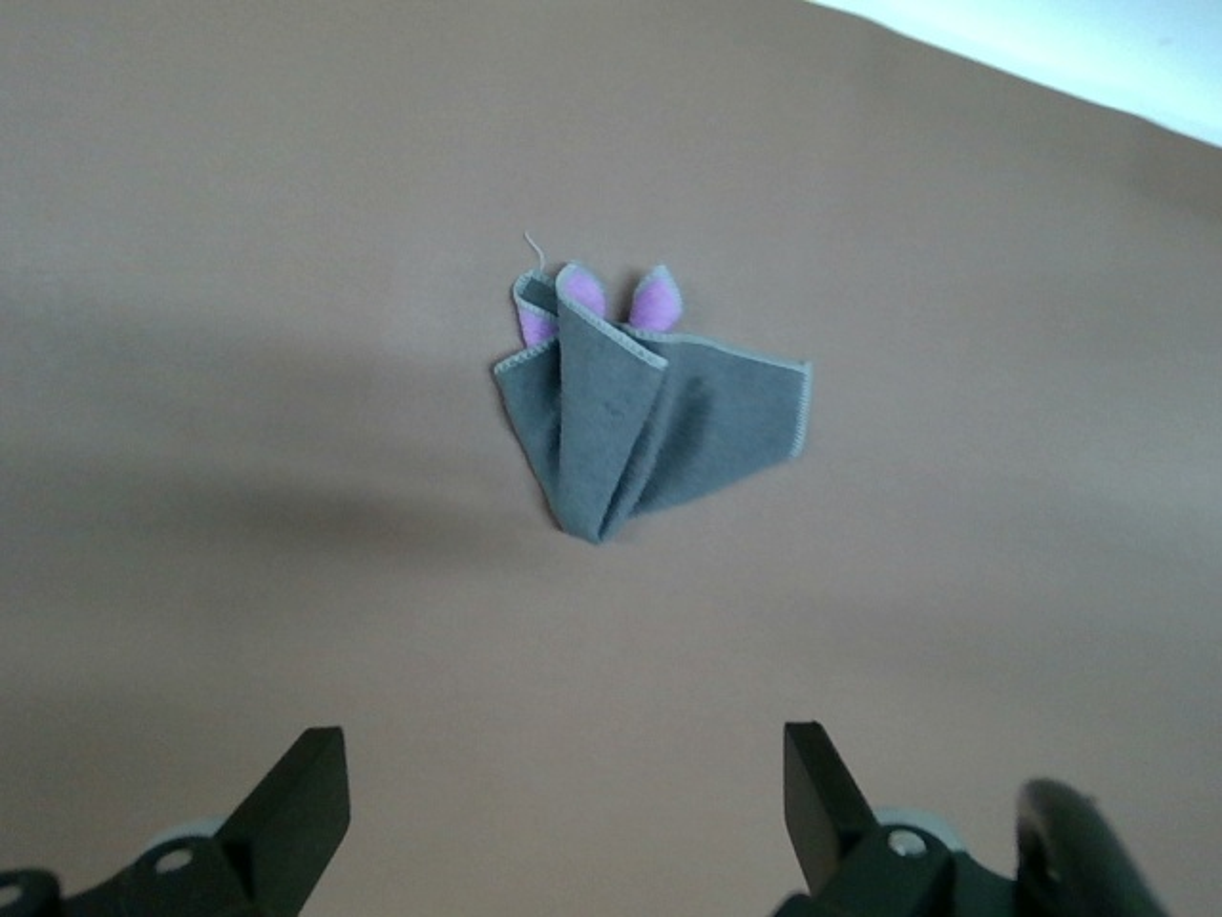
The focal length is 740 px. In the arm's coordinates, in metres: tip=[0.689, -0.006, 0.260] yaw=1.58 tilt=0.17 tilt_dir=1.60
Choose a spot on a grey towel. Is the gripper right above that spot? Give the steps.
Grey towel: pixel (634, 419)
Spot straight below the gripper: (515, 517)
Gap right in the picture ≈ 0.062 m
Gap up in the picture ≈ 0.055 m
Picture right, in the arm's axes = (cos(yaw), sin(yaw)) = (cos(1.58), sin(1.58)) = (-0.009, 1.000)
Picture up, in the arm's axes = (-sin(yaw), cos(yaw)) = (-1.000, -0.009)
Move = gap right × picture right + gap up × picture up = 0.062 × (-0.009, 1.000) + 0.055 × (-1.000, -0.009) = (-0.056, 0.062) m
Target = tip + move = (0.689, -0.006) + (-0.056, 0.062) = (0.633, 0.056) m
Length of the move = √((-0.056)² + 0.062²) = 0.084 m
Lined up (within 0.02 m)? 0.084 ≥ 0.02, so no
